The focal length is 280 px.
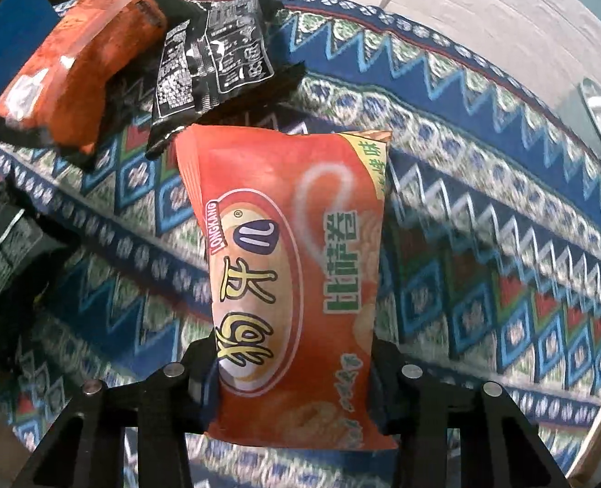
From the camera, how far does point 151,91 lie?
0.154 metres

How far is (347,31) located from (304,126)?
0.254 ft

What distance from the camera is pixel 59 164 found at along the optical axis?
0.143 metres

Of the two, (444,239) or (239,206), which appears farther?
(444,239)

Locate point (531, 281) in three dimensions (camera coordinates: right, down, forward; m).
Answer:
(0.144, 0.023, 0.132)

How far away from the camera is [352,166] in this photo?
3.87 inches

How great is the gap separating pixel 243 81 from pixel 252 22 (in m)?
0.040

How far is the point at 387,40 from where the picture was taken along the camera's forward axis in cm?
14.1

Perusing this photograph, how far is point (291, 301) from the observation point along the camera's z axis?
3.35 inches

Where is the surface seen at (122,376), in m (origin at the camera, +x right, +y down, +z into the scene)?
(-0.099, 0.074, 0.124)

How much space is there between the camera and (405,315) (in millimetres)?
134

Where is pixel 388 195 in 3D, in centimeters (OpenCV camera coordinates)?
(4.6, -2.5, 14.2)

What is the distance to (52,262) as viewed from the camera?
100 millimetres

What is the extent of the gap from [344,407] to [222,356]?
43 mm

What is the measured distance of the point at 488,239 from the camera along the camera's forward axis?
0.138 m

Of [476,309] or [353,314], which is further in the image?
[476,309]

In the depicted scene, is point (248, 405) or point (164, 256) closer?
point (248, 405)

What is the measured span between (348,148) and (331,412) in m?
0.093

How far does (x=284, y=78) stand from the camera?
12.4cm

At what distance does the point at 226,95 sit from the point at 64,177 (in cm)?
13.4

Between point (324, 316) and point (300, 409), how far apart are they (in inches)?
1.25
